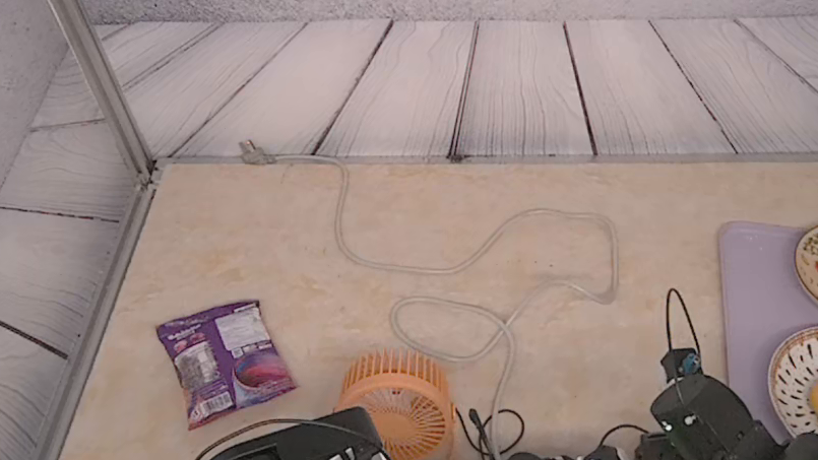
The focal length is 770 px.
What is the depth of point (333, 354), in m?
1.01
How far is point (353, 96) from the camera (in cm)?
118.1
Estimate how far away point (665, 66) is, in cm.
113.1
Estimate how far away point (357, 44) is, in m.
1.11
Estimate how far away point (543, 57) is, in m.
1.12
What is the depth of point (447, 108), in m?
1.19
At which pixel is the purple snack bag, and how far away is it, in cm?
(228, 358), 97.4 cm
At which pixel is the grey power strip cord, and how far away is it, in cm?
(430, 320), 104.5 cm
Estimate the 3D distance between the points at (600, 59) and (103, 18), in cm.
70.5
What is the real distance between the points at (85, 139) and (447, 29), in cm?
55.3
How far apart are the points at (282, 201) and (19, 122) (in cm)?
37.6
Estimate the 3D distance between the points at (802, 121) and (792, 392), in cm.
47.4
